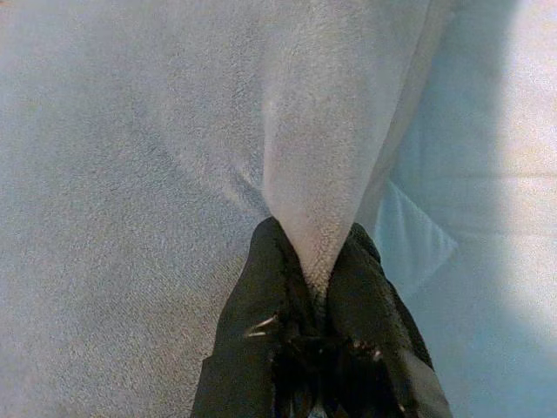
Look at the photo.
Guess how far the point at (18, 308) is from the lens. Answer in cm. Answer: approx. 11.4 cm
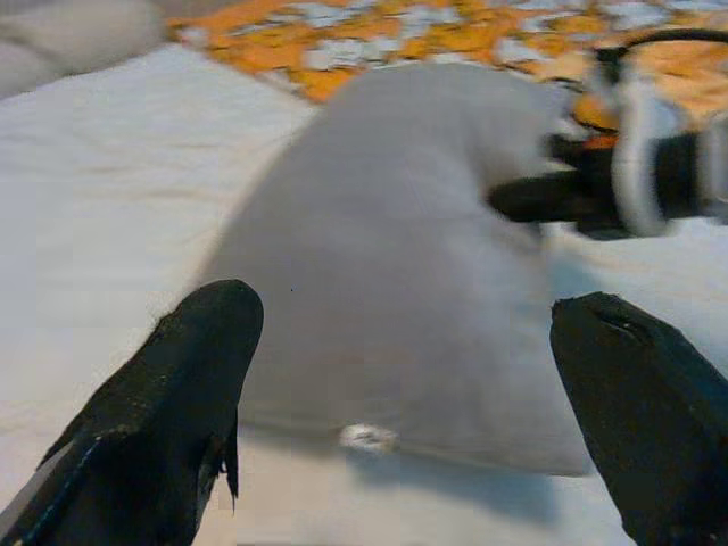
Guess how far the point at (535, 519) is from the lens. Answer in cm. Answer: approx. 27.4 cm
